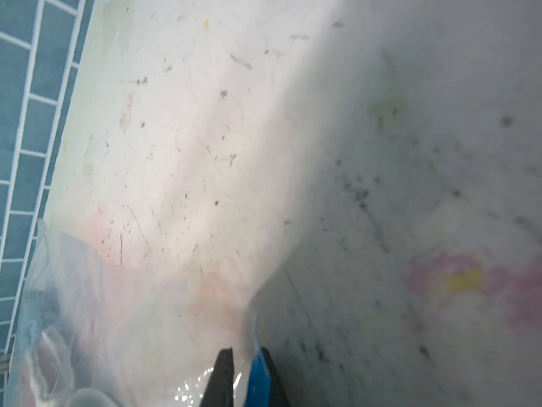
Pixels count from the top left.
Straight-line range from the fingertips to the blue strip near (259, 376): 1.7 centimetres.
